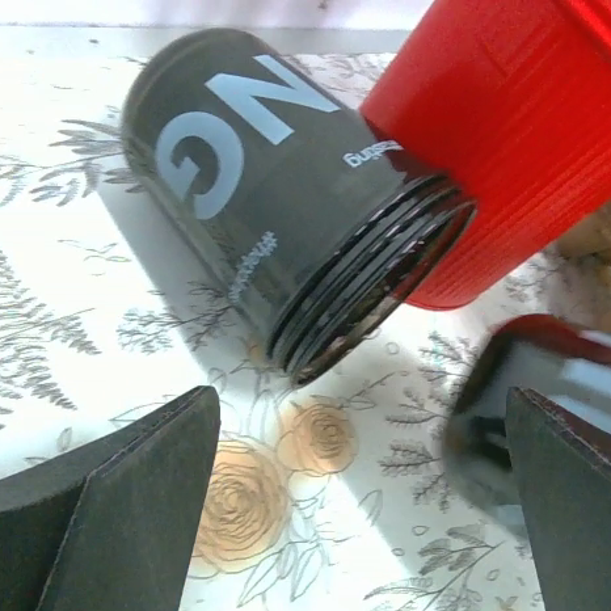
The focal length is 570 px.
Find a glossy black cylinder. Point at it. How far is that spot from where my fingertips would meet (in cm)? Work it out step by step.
Where the fingertips would meet: pixel (364, 392), depth ≈ 14.9 cm
Glossy black cylinder: pixel (317, 216), depth ≈ 14.8 cm
Ahead = object depth - fingertip depth = 14.8 - 14.9 = -0.1 cm
Right of the fingertips ≈ -1.2 cm
Down from the fingertips ≈ -4.6 cm
Straight-line distance = sqrt(ahead^2 + right^2 + down^2) = sqrt((-0.1)^2 + (-1.2)^2 + (-4.6)^2) = 4.8 cm
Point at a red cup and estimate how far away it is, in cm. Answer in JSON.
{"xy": [542, 95], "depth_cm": 17.4}
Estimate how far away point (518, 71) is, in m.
0.175
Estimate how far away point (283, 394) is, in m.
0.207
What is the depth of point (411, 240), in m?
0.151
